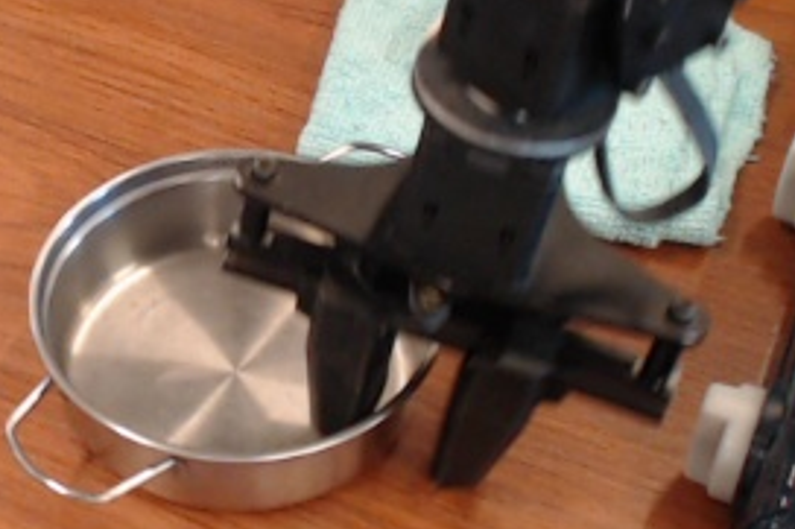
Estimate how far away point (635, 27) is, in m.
0.308
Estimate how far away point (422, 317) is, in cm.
38.7
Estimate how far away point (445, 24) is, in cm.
33.6
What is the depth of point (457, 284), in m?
0.365
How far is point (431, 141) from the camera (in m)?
0.346
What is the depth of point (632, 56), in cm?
31.6
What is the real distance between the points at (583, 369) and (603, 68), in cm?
8.0
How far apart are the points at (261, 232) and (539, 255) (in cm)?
6.1
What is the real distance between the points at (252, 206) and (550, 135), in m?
0.078
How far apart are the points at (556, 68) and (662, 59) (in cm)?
2.2
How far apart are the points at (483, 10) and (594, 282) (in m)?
0.074
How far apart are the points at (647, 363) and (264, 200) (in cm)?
8.8
